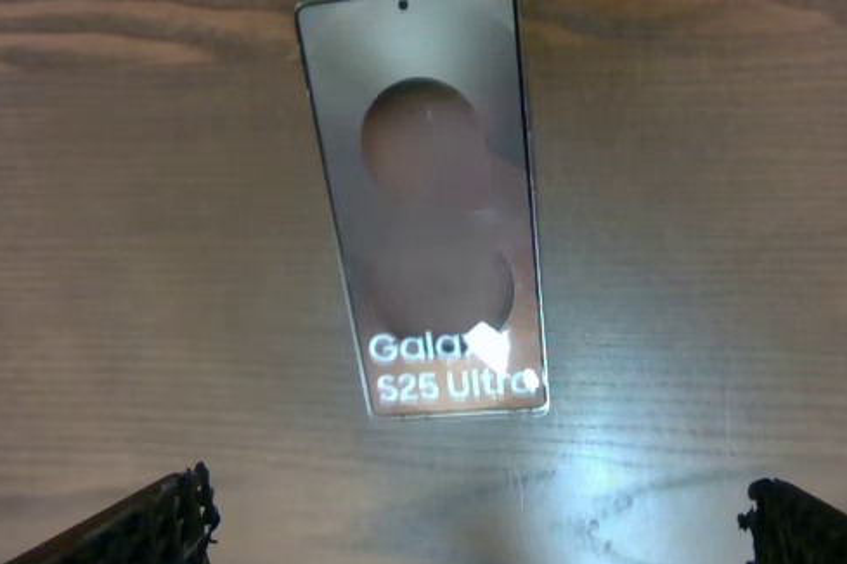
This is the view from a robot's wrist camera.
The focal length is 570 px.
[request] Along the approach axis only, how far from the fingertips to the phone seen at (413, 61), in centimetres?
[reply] 14.7 cm
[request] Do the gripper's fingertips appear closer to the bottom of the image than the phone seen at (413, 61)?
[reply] yes
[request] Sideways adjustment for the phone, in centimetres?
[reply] 2.8 cm to the left
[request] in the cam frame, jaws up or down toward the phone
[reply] up
